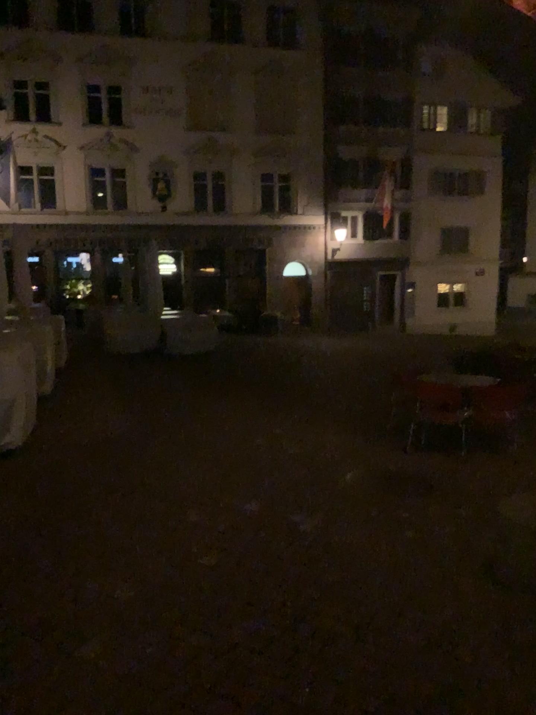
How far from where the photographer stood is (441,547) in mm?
3717

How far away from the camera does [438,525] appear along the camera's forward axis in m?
4.07

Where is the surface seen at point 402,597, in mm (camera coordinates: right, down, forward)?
(697, 1279, 3074)

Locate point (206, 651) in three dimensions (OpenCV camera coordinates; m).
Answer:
(-0.26, 1.28, 2.53)

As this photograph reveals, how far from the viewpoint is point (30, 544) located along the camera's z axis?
3465 millimetres

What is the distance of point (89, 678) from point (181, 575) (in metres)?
0.90

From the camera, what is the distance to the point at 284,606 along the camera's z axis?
115 inches

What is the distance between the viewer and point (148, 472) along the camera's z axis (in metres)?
4.86

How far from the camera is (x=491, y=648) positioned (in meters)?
2.67

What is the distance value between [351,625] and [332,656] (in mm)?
273

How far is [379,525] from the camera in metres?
4.03

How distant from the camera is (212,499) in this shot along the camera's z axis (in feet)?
14.2

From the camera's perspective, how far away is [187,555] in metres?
3.42

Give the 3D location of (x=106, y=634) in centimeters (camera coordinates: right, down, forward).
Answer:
(-70, 124, 261)
